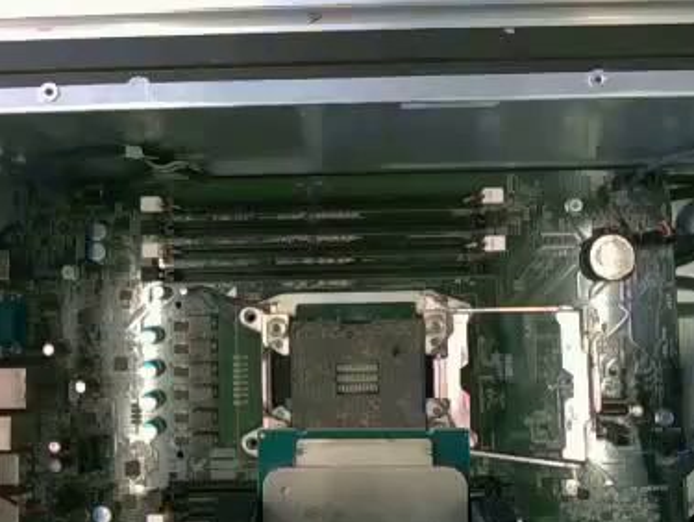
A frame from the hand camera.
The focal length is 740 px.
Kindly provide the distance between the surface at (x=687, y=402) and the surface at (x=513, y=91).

That's roughly 0.222 m.

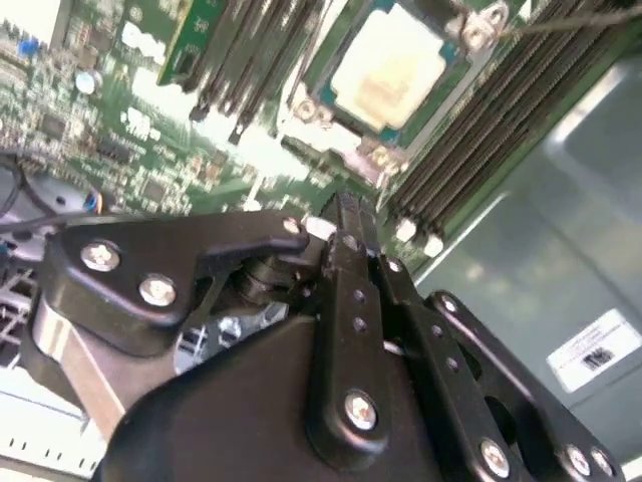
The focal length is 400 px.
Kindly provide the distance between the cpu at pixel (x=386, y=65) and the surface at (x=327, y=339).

That's roughly 0.150 m.

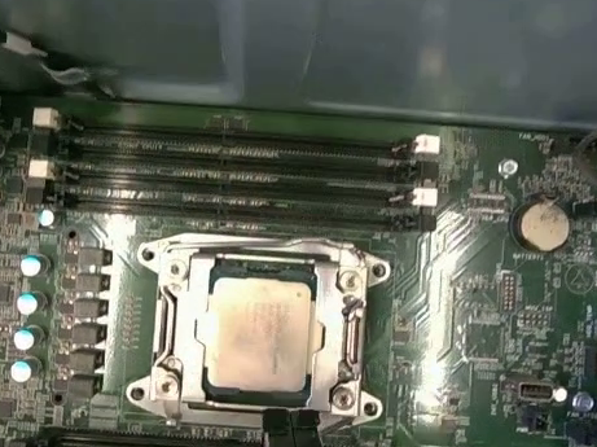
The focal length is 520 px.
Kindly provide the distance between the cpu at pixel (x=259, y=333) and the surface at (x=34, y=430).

That's roughly 0.099 m.

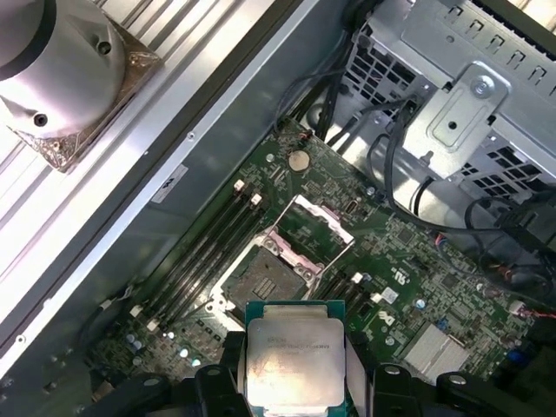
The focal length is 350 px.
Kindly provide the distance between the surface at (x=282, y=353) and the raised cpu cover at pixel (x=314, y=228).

That's roughly 0.185 m.

